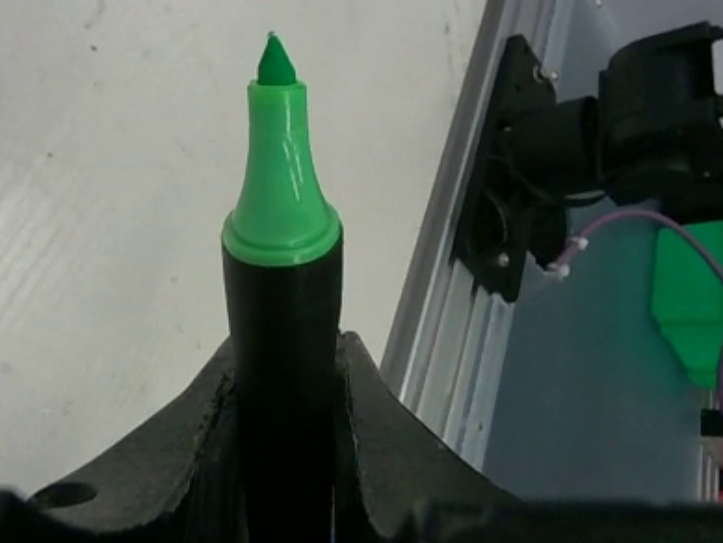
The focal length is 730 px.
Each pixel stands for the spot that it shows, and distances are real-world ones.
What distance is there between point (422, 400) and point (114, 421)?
0.19m

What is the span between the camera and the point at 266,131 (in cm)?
8.4

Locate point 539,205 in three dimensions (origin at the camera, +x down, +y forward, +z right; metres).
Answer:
(-0.046, 0.500, 0.123)

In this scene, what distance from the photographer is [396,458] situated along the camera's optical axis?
0.283ft

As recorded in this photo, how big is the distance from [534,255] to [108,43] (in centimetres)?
34.9

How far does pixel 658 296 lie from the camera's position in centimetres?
72.2

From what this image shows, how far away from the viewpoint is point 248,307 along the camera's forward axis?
0.309 ft

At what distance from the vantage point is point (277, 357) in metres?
0.10

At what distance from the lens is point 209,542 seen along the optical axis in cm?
7.3

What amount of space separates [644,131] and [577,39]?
0.923 ft

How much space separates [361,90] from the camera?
1.283ft

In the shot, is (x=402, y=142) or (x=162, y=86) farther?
(x=402, y=142)

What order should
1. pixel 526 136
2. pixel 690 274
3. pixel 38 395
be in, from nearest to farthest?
1. pixel 38 395
2. pixel 526 136
3. pixel 690 274

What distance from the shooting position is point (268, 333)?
0.10 meters

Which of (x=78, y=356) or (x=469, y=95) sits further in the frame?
(x=469, y=95)

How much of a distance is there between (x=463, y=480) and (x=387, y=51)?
366mm

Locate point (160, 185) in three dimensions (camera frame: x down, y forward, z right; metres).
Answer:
(-0.034, 0.280, -0.079)

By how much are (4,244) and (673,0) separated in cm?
66.9

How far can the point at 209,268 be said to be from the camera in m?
0.30

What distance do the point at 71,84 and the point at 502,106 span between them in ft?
1.04

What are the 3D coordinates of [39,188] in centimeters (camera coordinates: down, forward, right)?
(-2.8, 24.0, -10.9)

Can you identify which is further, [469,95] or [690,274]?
[690,274]

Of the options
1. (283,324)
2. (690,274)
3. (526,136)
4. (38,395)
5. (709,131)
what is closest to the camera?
(283,324)
